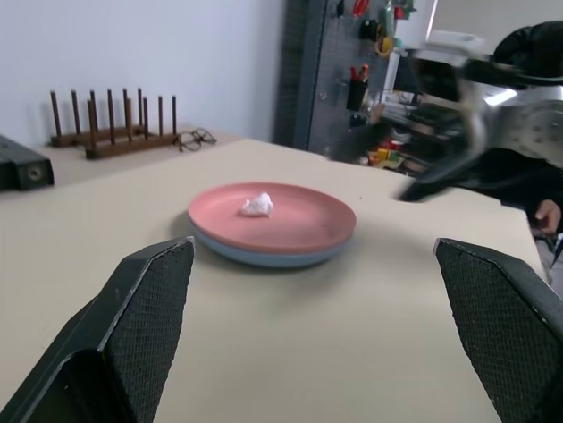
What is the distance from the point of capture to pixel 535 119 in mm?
280

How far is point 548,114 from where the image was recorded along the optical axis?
0.275 meters

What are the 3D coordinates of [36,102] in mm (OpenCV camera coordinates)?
(-428, -191, 612)

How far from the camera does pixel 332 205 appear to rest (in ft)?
1.530

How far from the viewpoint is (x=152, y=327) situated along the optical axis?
7.3 cm

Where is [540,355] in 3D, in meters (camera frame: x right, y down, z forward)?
(0.046, 0.026, 0.062)

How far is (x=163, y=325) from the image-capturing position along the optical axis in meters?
0.079

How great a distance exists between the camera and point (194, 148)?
0.752 m

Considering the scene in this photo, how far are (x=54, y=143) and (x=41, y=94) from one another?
86 millimetres

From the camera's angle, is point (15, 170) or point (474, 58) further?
point (15, 170)

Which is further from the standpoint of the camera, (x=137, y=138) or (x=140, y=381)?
(x=137, y=138)

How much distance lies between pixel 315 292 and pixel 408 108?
18.4 centimetres

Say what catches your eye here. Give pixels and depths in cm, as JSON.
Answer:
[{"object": "stacked plates", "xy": [270, 231], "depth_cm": 41.9}]

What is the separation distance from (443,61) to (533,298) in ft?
0.828

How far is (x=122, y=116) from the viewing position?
0.772 meters

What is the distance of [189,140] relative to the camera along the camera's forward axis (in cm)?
79.5

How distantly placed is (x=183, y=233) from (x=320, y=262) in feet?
0.511

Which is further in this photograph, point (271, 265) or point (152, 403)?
point (271, 265)
